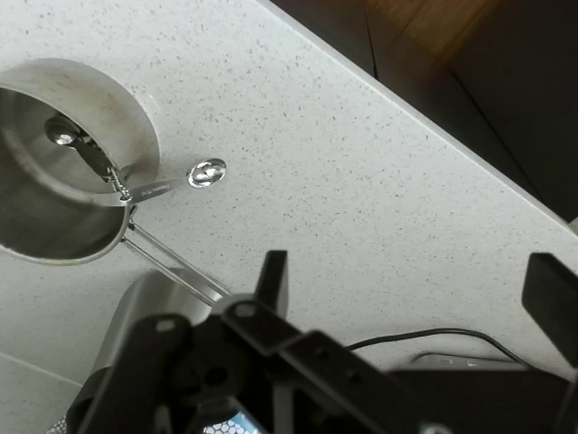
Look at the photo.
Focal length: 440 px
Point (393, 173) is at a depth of 18 in.
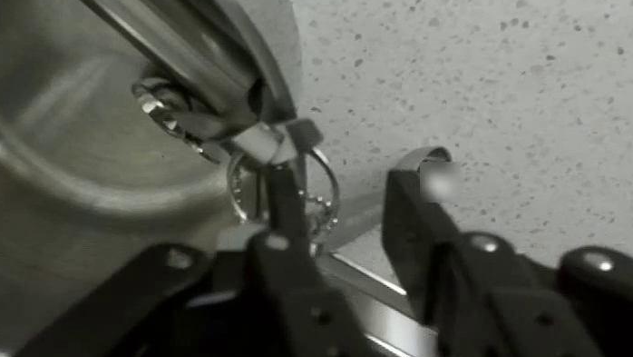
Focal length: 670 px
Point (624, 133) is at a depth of 11 in.
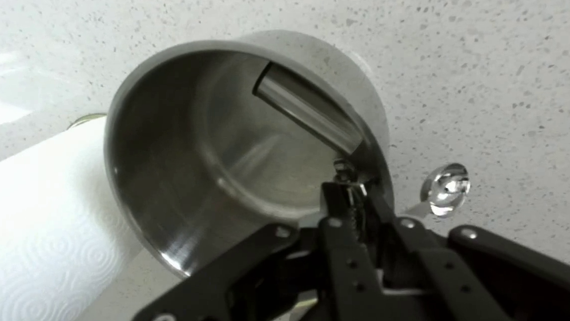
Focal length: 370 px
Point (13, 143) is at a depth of 16 in.
